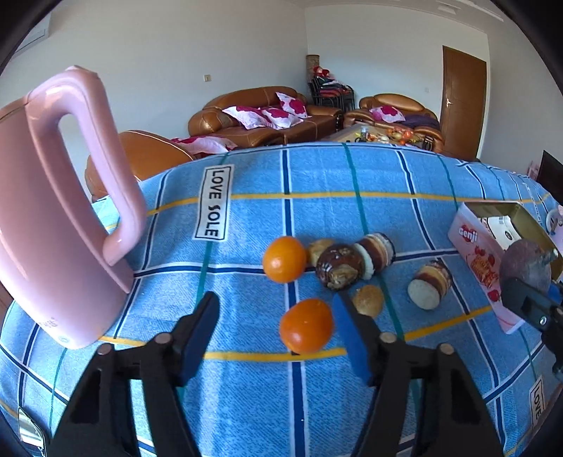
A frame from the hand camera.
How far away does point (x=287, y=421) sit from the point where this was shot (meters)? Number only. 0.10
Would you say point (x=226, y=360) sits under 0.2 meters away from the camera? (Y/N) Y.
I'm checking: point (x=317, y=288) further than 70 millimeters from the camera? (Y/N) Y.
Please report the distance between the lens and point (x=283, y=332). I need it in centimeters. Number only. 12
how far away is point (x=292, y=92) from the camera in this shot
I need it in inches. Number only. 110
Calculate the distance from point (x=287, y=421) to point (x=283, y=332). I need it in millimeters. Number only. 60
